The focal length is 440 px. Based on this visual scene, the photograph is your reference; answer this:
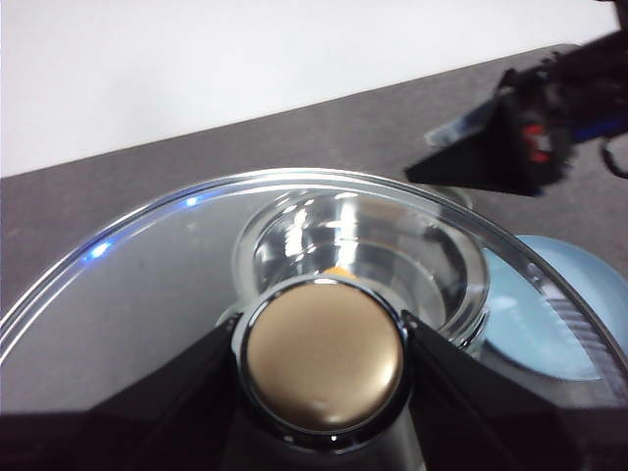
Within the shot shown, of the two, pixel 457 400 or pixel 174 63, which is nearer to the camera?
pixel 457 400

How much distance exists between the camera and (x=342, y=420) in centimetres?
9.0

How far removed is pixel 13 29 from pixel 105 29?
119 mm

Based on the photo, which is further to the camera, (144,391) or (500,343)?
(500,343)

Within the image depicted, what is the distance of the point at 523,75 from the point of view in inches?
11.63

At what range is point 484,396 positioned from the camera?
3.26 inches

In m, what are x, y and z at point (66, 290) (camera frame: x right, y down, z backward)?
(-0.096, 0.021, -0.168)

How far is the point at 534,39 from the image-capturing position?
1010mm

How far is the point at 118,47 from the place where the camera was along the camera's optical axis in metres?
0.683

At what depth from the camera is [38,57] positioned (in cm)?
64.8

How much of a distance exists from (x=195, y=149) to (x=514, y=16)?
2.366 ft

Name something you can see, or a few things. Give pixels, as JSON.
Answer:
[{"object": "glass lid", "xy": [147, 304]}, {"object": "steamer", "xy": [363, 250]}, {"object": "plate", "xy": [549, 314]}]

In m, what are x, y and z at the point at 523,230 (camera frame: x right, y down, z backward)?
(0.283, -0.008, -0.626)

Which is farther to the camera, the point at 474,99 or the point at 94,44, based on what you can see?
the point at 474,99

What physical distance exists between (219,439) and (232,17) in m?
0.746

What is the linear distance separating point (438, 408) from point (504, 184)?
0.242m

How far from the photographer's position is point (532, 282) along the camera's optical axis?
6.39 inches

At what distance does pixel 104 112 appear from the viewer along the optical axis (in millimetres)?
735
